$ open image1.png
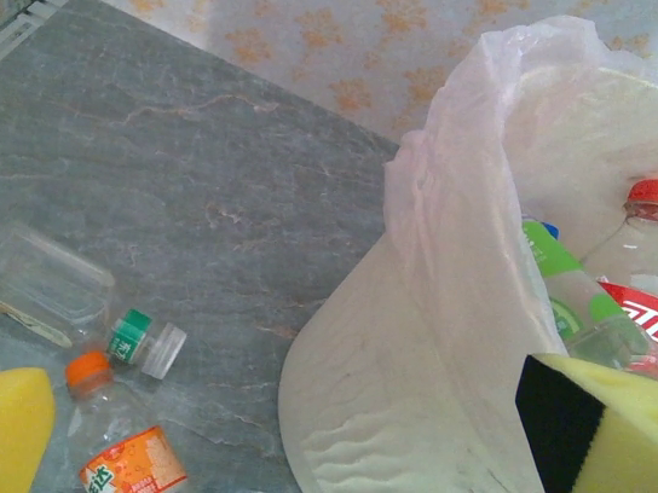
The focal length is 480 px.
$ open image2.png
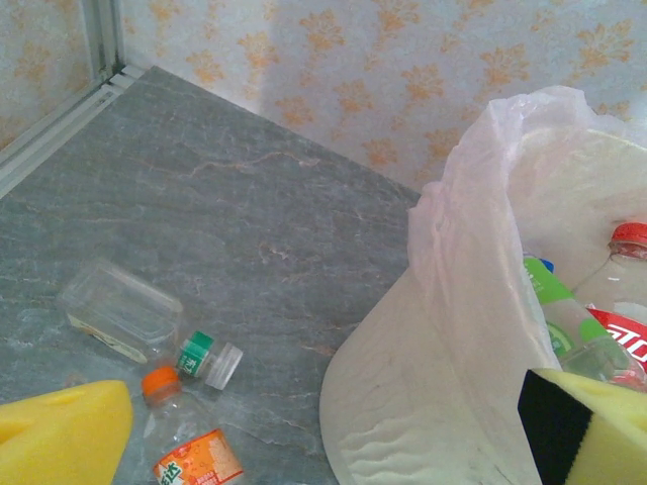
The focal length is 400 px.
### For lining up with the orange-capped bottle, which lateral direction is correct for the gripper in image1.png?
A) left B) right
A

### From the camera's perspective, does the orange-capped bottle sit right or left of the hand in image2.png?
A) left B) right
A

